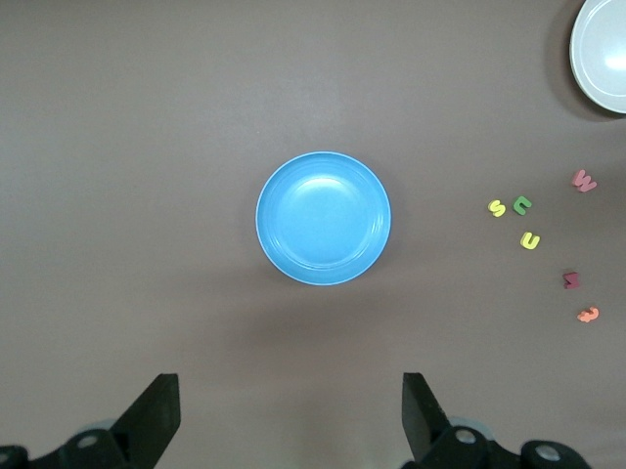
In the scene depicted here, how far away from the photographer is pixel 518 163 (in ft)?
1.885

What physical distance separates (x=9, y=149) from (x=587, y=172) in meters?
0.868

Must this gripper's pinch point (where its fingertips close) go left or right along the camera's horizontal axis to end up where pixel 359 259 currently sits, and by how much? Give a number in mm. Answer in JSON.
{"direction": "right", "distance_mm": 76}

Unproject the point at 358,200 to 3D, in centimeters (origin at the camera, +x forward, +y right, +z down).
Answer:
(56.7, 6.3, -5.7)

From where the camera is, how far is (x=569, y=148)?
573 millimetres

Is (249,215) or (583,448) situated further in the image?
(583,448)

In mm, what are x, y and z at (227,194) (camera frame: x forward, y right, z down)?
(569, -133, -66)

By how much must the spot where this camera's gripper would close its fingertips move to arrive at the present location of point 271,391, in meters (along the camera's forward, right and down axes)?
(0.458, -0.063, 0.189)

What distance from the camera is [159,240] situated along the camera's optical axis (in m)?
0.577

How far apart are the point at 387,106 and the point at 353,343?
1.221 feet

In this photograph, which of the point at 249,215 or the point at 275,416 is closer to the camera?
the point at 249,215

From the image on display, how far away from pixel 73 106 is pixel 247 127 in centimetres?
25.2

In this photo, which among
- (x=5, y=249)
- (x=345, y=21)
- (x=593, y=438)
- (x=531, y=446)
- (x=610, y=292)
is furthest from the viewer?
(x=593, y=438)

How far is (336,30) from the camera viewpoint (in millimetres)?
536

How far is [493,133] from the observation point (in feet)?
1.857

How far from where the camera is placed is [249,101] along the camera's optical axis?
1.798ft

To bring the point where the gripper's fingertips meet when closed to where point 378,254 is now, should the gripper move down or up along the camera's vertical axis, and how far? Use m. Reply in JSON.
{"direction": "up", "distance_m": 0.039}

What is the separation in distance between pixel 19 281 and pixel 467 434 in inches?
27.25

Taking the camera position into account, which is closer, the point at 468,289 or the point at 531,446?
the point at 531,446

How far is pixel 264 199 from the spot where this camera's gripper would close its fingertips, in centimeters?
40.9

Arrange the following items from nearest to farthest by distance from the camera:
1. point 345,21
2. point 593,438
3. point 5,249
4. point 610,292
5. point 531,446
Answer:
point 531,446 → point 345,21 → point 5,249 → point 610,292 → point 593,438

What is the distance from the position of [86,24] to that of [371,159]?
0.444m

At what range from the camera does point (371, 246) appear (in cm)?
57.0

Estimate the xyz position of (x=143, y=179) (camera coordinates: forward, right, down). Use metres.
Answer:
(0.562, -0.257, -0.089)

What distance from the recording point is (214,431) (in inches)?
24.87

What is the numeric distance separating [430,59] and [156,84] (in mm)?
397

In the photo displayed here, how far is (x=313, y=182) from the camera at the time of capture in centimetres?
56.2
